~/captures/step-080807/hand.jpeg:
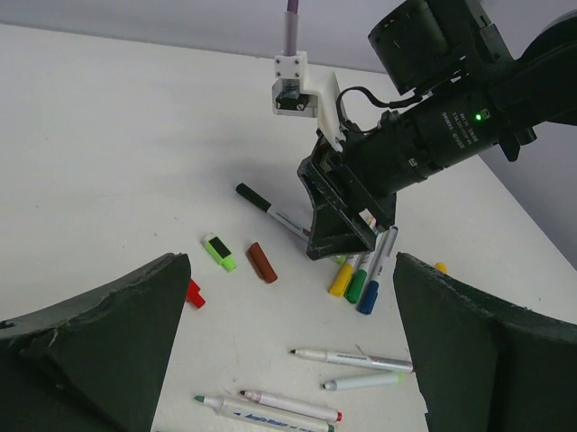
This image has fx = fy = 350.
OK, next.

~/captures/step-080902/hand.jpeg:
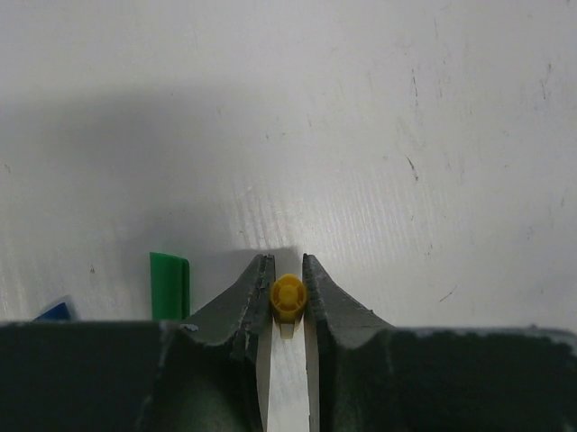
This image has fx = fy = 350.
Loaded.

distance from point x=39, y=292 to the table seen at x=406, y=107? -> About 174 millimeters
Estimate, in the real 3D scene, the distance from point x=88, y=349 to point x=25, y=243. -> About 121 millimeters
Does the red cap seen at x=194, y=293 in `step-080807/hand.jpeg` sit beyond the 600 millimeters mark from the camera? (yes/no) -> No
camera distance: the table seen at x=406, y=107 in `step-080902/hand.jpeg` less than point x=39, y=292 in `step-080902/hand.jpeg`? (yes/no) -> No
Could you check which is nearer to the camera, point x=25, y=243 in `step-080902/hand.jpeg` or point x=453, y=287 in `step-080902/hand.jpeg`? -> Point x=25, y=243 in `step-080902/hand.jpeg`
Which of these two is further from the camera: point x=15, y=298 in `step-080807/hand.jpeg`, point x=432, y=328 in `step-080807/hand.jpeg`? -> Point x=15, y=298 in `step-080807/hand.jpeg`
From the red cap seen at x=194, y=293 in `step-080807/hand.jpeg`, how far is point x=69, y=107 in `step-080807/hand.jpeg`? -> About 248 millimeters
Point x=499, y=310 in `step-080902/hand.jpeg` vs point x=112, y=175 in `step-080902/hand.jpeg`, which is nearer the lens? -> Point x=112, y=175 in `step-080902/hand.jpeg`
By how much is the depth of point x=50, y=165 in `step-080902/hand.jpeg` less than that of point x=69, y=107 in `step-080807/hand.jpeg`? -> 241 millimeters
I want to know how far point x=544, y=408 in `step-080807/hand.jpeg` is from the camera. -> About 62 millimeters
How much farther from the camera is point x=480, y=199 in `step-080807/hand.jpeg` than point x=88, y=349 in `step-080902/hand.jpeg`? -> 566 millimeters
